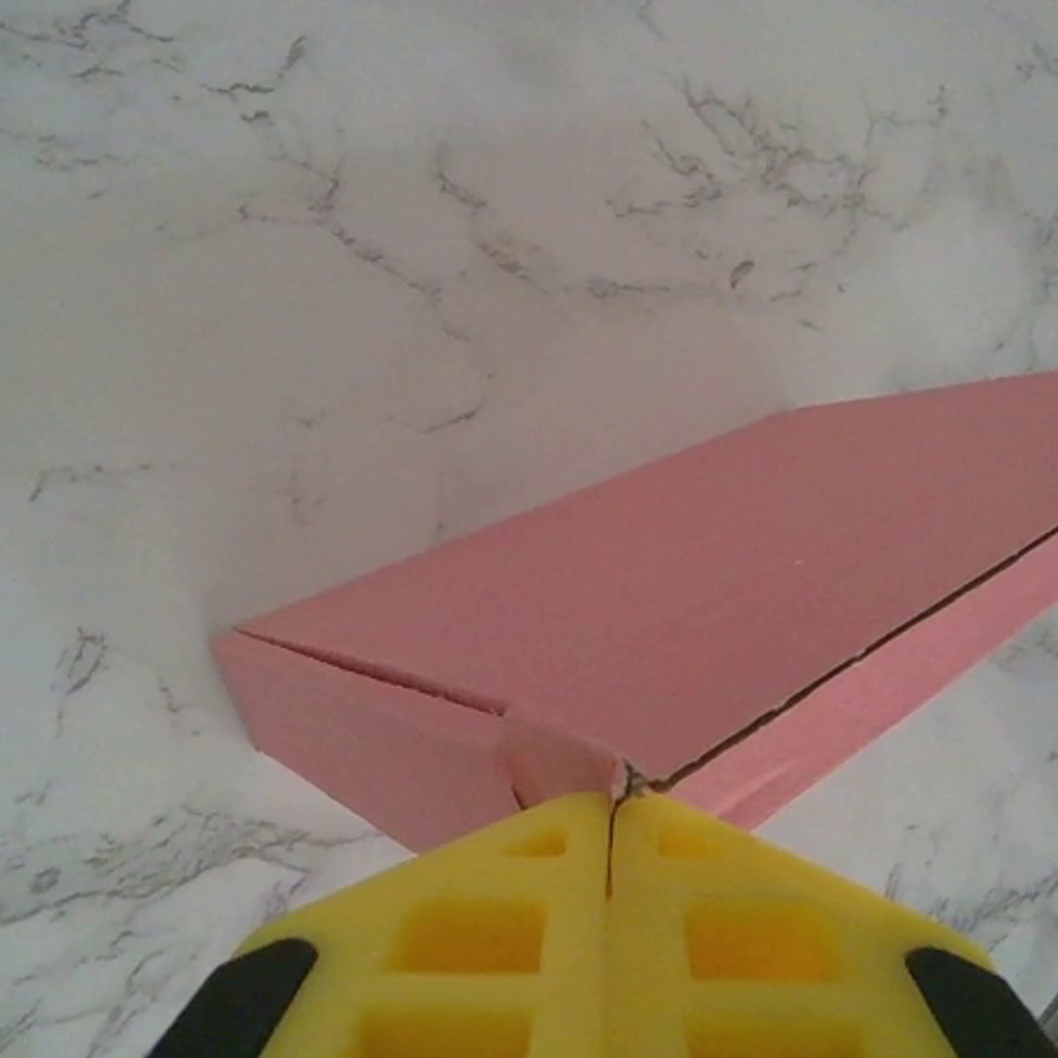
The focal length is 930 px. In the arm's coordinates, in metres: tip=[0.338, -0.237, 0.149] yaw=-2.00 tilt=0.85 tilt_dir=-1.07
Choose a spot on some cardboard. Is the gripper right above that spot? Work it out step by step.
Cardboard: at (715, 618)
Where the gripper would land: (421, 796)
Error right in the picture ≈ 0.034 m
Error up in the picture ≈ 0.027 m
Picture right, in the arm's axes = (cos(yaw), sin(yaw)) = (cos(-2.00), sin(-2.00)) = (-0.416, -0.909)
Picture up, in the arm's axes = (-sin(yaw), cos(yaw)) = (0.909, -0.416)
Move = error right * picture right + error up * picture up = 0.034 * (-0.416, -0.909) + 0.027 * (0.909, -0.416) = (0.010, -0.042) m
Goal = tip + move = (0.338, -0.237) + (0.010, -0.042) = (0.348, -0.279) m
Distance to move = sqrt(0.010^2 + (-0.042)^2) = 0.043 m
Lined up (within 0.02 m)? 0.043 >= 0.02, so no
